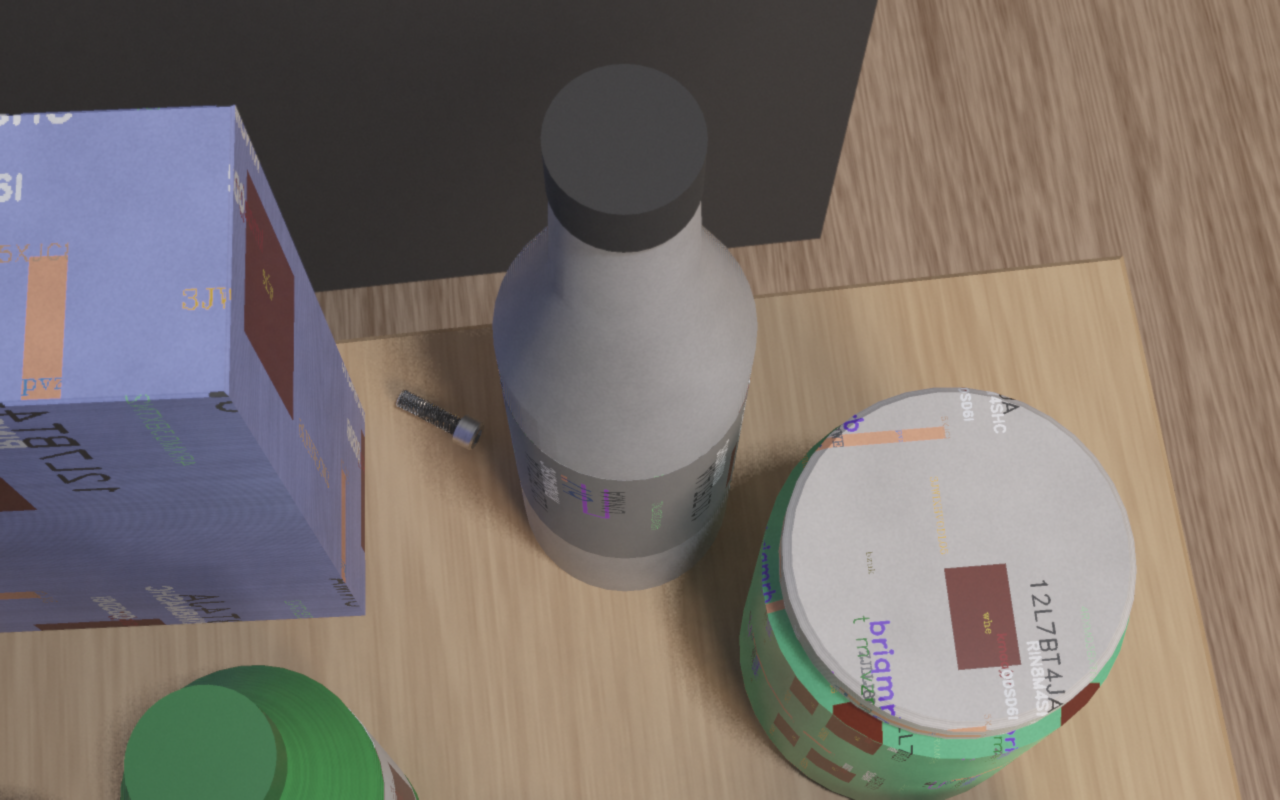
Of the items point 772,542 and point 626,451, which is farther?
point 772,542

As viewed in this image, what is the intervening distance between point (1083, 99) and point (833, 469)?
94.4 centimetres

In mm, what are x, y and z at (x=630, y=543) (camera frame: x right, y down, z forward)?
(-2, 38, 493)

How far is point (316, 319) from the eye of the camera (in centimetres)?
47.3

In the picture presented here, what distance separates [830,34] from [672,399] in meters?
0.645

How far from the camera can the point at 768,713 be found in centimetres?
50.5

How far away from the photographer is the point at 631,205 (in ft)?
1.091

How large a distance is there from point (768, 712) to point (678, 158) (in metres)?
0.213

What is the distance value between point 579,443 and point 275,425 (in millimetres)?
66

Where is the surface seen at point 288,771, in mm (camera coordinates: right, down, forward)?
(-73, 77, 389)

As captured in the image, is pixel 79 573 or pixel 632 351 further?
pixel 79 573

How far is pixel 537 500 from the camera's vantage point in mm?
493

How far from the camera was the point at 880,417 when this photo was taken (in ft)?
1.436

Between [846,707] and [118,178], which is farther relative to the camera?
[846,707]

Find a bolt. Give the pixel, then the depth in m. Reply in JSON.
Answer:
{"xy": [443, 419], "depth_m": 0.556}

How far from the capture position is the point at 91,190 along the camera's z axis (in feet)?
1.212

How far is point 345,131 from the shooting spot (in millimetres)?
1050

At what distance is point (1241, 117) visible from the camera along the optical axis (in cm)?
130.8
